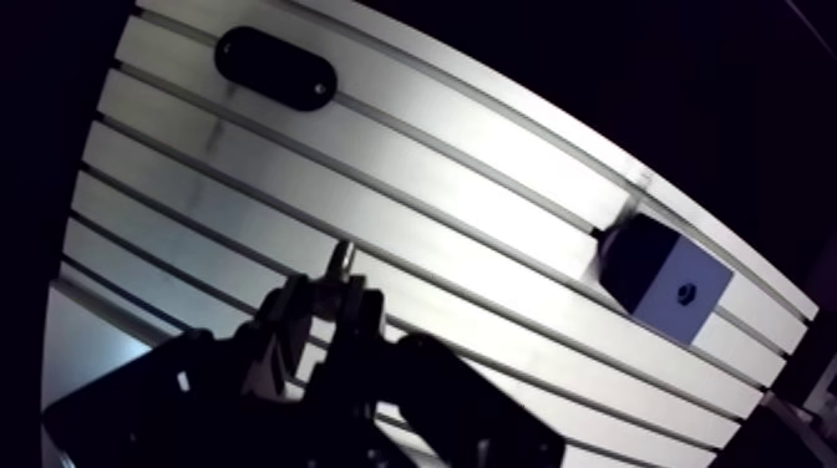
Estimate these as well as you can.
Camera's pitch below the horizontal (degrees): 74
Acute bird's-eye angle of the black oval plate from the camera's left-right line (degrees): 28
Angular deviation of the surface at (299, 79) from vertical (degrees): 87
